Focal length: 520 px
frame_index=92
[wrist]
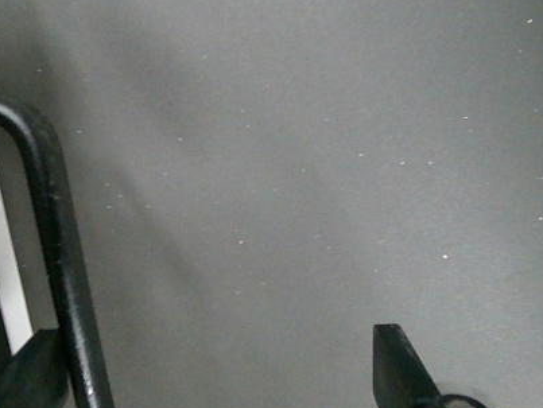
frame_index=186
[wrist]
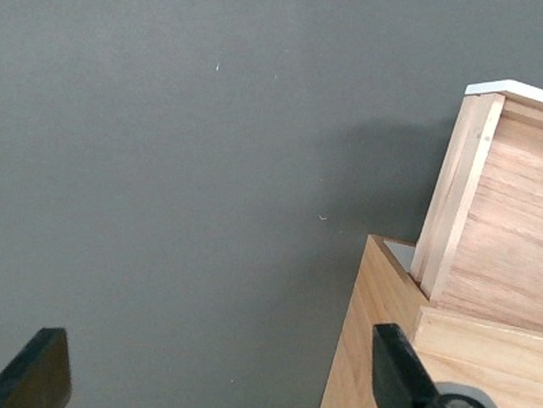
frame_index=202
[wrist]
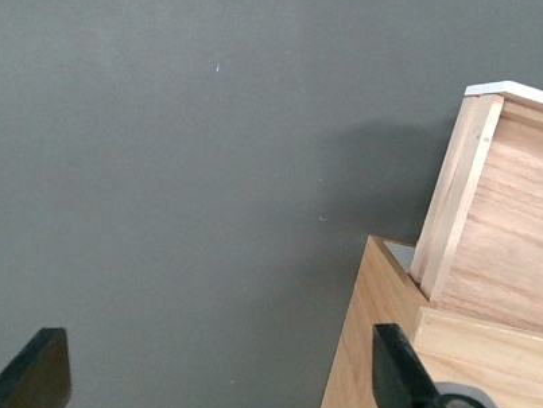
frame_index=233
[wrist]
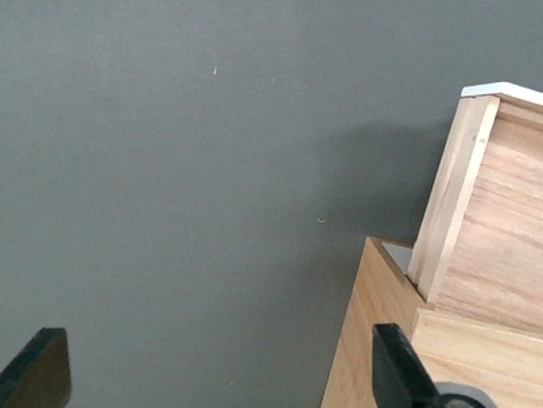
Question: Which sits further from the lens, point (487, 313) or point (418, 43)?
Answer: Point (418, 43).

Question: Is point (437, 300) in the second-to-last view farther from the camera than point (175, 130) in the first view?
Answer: Yes.

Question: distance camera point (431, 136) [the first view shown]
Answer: 28.5cm.

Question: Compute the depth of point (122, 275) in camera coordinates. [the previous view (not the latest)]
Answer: 61.4cm.

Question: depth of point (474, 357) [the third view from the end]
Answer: 40.5cm.

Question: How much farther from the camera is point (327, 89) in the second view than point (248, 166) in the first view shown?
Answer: 27.9cm.

